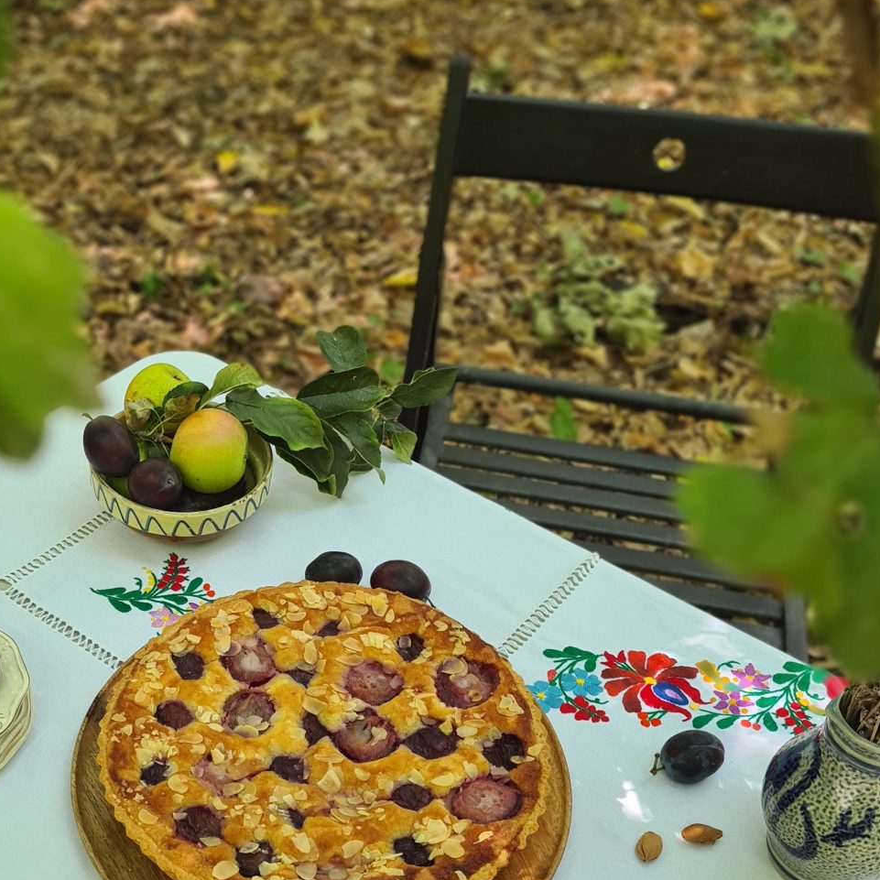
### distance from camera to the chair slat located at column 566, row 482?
165 centimetres.

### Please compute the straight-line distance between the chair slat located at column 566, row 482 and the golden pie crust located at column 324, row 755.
67 centimetres.

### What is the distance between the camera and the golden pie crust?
107 centimetres.

